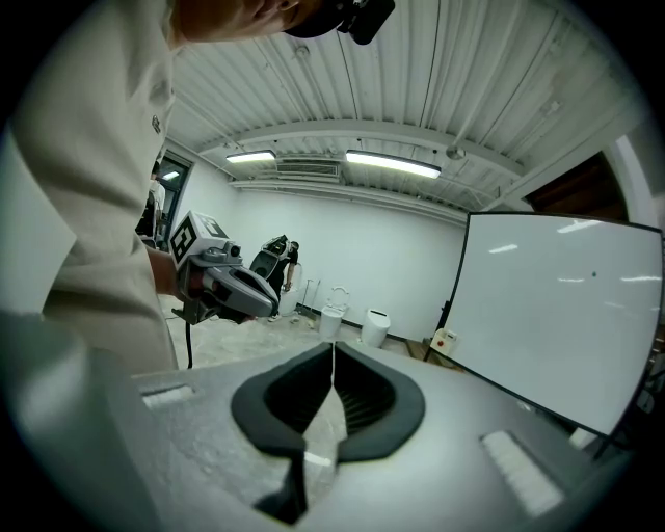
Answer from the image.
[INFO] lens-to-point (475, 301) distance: 2 ft.
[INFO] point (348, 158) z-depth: 6 ft.
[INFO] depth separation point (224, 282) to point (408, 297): 9 ft.
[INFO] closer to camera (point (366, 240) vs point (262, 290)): Point (262, 290).
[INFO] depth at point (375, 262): 10 ft.
